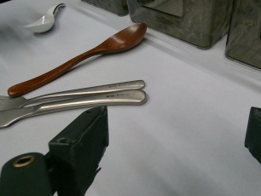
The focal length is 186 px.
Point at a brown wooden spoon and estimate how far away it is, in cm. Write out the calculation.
Position in the image: (76, 58)
Opposite edges: (11, 96), (146, 29)
Span in pixels = √((146 − 11)² + (96 − 29)²) = 151 px
Actual span ≈ 17.7 cm
Depth = focal length × actual span / span in pixels = 186 × 17.7 / 151 = 21.8 cm
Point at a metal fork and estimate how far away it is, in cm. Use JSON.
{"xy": [76, 90], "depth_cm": 19.9}
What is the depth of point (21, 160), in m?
0.060
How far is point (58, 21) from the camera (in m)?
0.335
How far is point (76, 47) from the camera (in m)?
0.266
